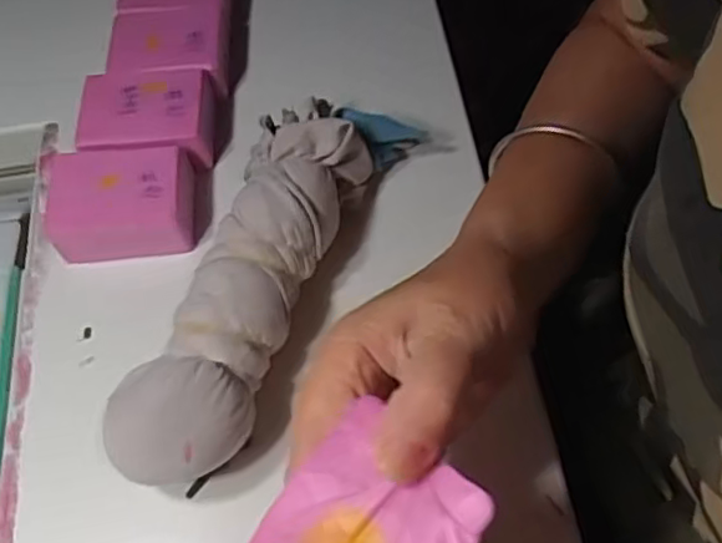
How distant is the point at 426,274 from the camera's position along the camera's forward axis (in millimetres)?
274

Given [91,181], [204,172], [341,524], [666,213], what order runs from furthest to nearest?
[204,172] → [91,181] → [666,213] → [341,524]

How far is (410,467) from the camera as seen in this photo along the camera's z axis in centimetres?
22.1

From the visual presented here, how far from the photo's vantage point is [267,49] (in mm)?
785

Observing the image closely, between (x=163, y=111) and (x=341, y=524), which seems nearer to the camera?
(x=341, y=524)

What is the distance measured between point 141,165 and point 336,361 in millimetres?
210

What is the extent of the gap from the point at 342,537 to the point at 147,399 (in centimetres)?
12.6

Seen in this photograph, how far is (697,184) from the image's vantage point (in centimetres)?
27.5

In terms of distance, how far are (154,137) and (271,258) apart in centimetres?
11.5

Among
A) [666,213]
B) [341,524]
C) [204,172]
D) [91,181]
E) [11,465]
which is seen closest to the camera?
[341,524]

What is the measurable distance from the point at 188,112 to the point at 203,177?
4.0 centimetres

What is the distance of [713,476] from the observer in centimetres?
27.6

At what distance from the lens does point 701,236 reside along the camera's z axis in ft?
0.883

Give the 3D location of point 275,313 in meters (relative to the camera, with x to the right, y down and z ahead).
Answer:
(-0.040, 0.019, 0.348)

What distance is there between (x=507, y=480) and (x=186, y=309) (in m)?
0.166

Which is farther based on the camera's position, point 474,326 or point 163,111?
point 163,111

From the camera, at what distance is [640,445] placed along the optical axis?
347mm

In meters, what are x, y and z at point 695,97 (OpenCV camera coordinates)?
(0.125, -0.065, 0.280)

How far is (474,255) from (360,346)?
5.9 cm

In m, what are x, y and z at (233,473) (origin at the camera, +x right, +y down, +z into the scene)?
(-0.060, 0.095, 0.350)

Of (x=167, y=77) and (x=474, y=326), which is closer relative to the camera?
(x=474, y=326)

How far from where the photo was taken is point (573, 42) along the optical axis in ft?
1.290

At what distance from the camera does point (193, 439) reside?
313mm
